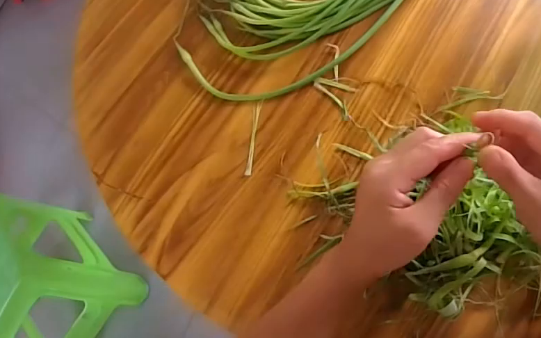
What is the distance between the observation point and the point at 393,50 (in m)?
0.45

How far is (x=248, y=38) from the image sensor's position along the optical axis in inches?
19.57

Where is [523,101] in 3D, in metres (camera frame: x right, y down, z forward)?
(0.265, -0.068, 0.390)

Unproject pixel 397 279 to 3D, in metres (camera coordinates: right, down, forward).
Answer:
(0.110, 0.102, 0.365)

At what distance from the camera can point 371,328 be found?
0.36 m

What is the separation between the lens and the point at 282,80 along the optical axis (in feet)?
1.51

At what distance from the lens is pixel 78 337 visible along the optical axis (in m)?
1.00

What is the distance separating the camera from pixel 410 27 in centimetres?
44.9

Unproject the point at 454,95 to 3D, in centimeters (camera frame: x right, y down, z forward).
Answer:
(19.2, -7.7, 41.3)

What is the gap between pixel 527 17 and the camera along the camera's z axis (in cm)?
42.2

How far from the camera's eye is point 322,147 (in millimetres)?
427

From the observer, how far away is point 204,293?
408 millimetres
